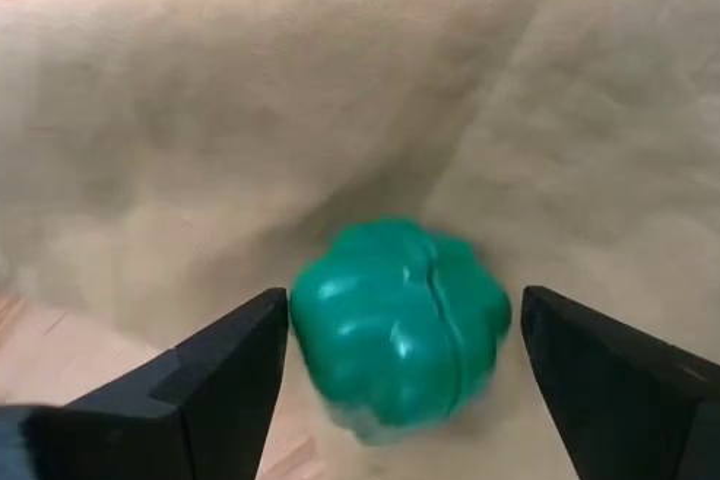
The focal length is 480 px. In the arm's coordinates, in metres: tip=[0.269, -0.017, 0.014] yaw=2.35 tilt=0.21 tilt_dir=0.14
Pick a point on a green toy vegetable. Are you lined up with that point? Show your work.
Green toy vegetable: at (399, 326)
Where the gripper would land: (411, 305)
Offset right in the image ≈ -0.002 m
Offset up in the image ≈ 0.009 m (measured parallel to the ground, though from here the point appears below the landing spot)
Image right, in the arm's axes = (cos(yaw), sin(yaw)) = (cos(2.35), sin(2.35)) = (-0.703, 0.711)
Image up, in the arm's axes = (-sin(yaw), cos(yaw)) = (-0.711, -0.703)
Move = offset right × image right + offset up × image up = -0.002 × (-0.703, 0.711) + 0.009 × (-0.711, -0.703) = (-0.005, -0.008) m
Goal = tip + move = (0.269, -0.017) + (-0.005, -0.008) = (0.264, -0.025) m
Distance to move = √((-0.005)² + (-0.008)²) = 0.009 m
Lined up (within 0.02 m)? 0.009 < 0.02, so yes
